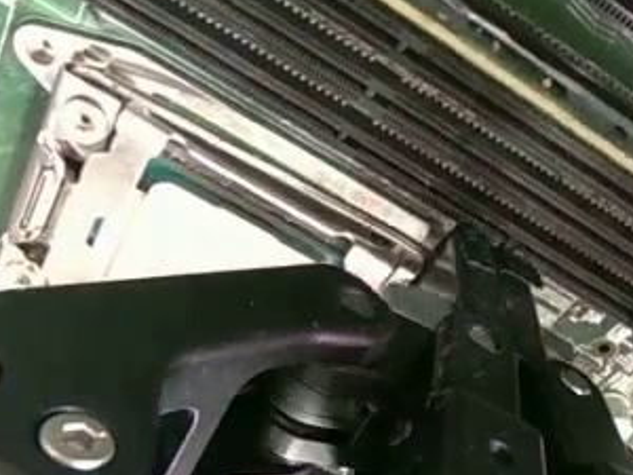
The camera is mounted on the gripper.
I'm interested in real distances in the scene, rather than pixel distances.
I'm wondering how far the point at (404, 442) is from the point at (334, 210). No need to be exact.
=> ~0.07 meters
I'm wondering how far the point at (271, 324) is from the point at (296, 13). No need to be exact.
=> ~0.07 meters
I'm wondering how far the point at (296, 317) is from the point at (294, 85). No need to be exact.
=> ~0.06 meters
In this photo, does the point at (404, 442) lie less than 0.05 meters from the point the shot was taken from? Reply YES or NO.
=> NO
Would you say the point at (296, 13) is behind the point at (174, 423), depth-wise, from the camera's view? Reply YES or NO.
=> YES
